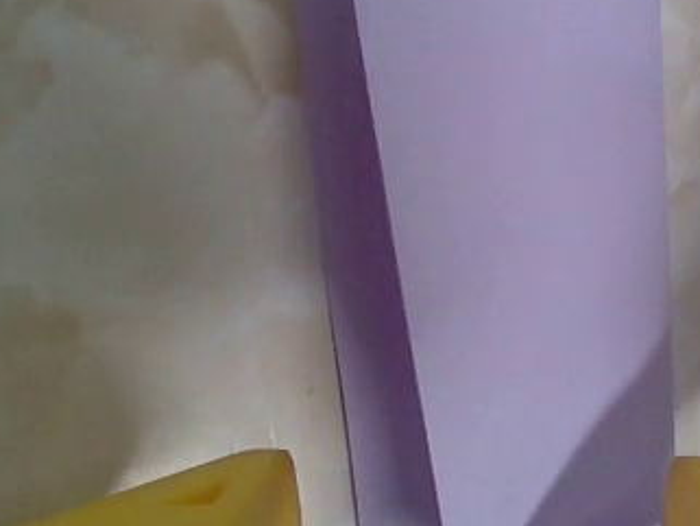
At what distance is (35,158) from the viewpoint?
91 mm

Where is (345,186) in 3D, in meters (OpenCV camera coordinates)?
(0.000, -0.011, 0.119)

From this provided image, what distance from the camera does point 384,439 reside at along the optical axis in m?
0.13

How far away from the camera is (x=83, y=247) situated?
0.314 feet

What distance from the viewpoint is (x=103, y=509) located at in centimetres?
8.3

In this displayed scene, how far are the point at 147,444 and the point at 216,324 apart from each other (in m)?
0.02

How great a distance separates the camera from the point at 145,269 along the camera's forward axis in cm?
10.1

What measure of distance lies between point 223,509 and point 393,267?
0.147 ft

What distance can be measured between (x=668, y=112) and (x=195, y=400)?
0.13m

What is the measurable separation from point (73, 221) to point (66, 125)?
1.0 centimetres

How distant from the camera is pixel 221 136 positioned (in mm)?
105

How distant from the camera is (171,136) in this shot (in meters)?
0.10

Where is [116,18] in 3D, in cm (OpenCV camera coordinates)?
(-2.5, -2.6, 9.4)

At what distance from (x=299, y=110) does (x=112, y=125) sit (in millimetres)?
26

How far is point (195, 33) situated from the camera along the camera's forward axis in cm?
10.0

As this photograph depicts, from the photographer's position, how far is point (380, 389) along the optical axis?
12.7cm

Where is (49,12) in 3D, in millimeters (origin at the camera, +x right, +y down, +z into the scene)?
(-30, -25, 89)

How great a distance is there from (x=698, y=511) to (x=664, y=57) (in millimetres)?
124
